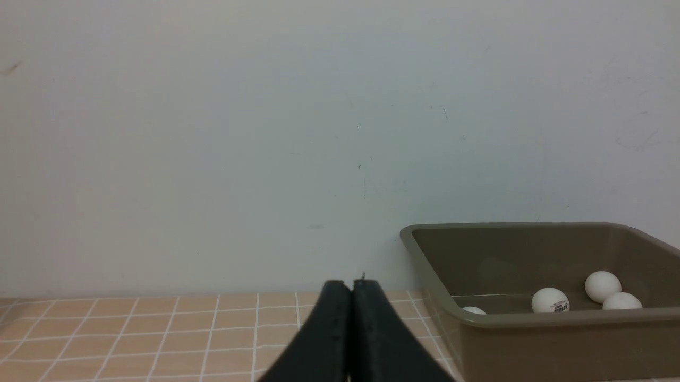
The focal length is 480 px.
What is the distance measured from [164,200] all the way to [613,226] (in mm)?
558

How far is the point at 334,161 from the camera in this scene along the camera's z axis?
57.7 centimetres

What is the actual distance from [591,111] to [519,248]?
18.8cm

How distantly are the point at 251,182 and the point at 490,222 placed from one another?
30.5cm

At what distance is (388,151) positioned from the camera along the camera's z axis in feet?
1.90

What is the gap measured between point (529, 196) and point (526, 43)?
0.19m

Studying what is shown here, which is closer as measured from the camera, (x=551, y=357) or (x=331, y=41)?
(x=551, y=357)

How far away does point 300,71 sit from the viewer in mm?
542

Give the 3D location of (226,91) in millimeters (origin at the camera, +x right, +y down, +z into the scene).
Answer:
(-131, -119, 541)

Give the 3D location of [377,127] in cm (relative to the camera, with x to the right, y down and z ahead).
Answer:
(4.2, -8.3, 56.9)

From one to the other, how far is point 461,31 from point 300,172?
0.25m

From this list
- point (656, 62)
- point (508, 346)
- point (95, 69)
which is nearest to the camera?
point (508, 346)

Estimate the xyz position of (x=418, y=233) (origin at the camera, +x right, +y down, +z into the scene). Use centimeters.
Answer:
(9.4, 4.5, 59.0)

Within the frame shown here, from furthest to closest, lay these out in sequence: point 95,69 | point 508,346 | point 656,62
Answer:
point 656,62 > point 95,69 > point 508,346

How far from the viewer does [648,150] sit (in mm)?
608

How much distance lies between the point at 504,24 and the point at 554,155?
6.84 inches

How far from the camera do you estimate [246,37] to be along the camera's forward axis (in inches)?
20.68

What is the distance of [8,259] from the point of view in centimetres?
58.4

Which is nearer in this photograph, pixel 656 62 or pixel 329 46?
pixel 329 46

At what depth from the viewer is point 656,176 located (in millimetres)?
619

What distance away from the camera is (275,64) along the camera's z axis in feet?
1.76

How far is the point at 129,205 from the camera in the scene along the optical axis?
57.4cm

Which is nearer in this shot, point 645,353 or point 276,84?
point 645,353
